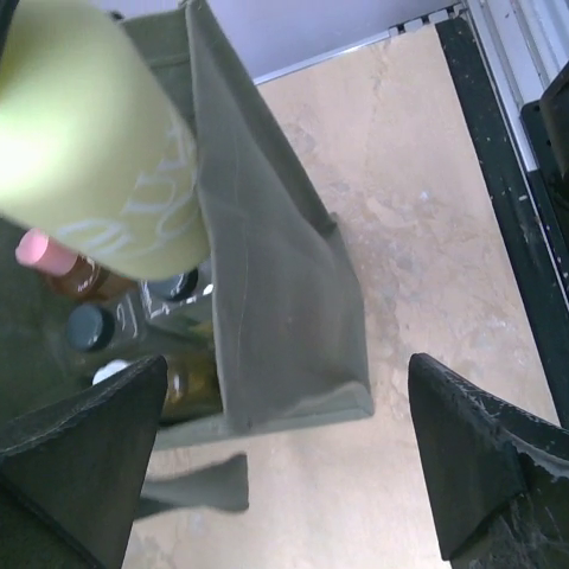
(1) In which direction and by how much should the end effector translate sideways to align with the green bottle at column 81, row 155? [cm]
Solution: left 6.4 cm
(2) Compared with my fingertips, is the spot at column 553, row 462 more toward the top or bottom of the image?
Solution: bottom
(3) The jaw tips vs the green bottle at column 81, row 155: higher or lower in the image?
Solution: lower
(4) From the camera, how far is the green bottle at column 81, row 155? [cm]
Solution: about 14.3 cm
